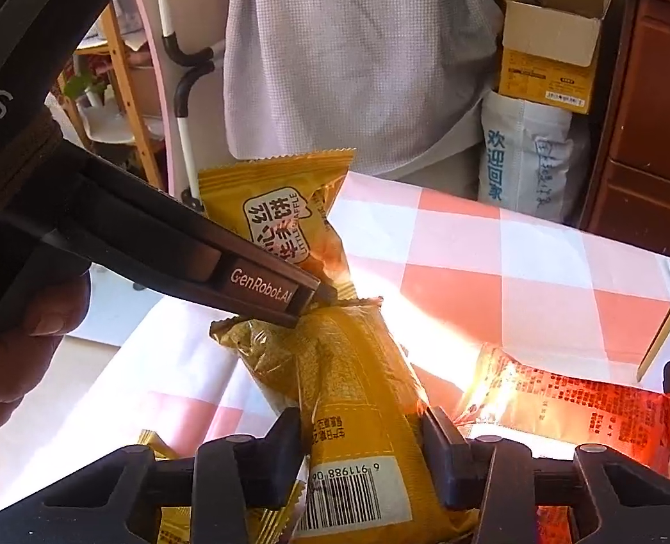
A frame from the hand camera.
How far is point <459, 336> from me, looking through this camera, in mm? 228 millimetres.
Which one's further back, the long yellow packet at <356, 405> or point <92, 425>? Point <92, 425>.
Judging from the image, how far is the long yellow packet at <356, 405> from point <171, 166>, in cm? 71.8 centimetres.
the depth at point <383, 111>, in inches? 23.4 inches.
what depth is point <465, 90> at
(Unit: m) 0.605 metres.
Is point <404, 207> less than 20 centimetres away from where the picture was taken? No.
